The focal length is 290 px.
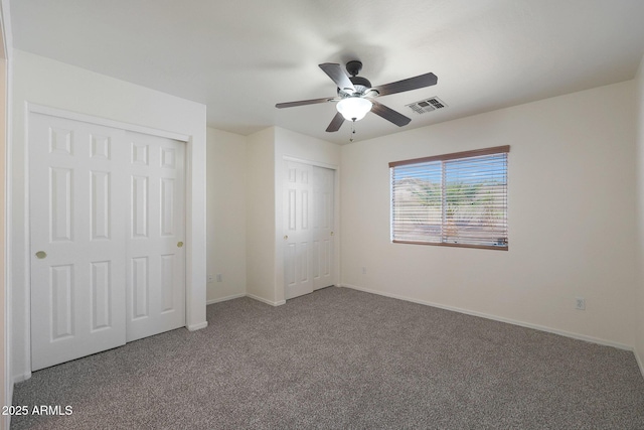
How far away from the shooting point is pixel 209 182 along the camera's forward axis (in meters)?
4.16

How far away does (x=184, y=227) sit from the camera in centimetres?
329

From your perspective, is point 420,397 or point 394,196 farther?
point 394,196

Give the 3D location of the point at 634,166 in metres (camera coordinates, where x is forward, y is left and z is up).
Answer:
(2.69, -2.87, 0.44)

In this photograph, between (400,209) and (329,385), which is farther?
(400,209)

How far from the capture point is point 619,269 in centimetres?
277

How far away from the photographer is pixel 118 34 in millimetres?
2043

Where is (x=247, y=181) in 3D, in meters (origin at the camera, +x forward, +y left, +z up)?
(4.55, 1.17, 0.52)

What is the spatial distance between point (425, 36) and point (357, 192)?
296 cm

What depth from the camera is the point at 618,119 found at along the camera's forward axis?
9.08 ft

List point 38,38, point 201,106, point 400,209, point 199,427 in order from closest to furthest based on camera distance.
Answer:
1. point 199,427
2. point 38,38
3. point 201,106
4. point 400,209

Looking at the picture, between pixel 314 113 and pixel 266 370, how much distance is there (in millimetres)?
2751

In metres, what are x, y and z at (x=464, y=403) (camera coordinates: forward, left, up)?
(1.96, -0.95, -1.26)

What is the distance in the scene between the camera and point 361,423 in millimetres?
1773

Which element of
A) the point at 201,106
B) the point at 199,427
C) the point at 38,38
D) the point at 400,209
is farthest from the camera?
the point at 400,209

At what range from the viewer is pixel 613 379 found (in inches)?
88.0

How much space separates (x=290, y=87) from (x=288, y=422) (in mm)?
2719

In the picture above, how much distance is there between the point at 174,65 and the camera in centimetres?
245

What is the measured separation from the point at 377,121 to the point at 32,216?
11.8 feet

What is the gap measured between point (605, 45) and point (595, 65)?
357 mm

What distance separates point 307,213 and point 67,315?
9.91 ft

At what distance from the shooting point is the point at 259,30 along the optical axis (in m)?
2.00
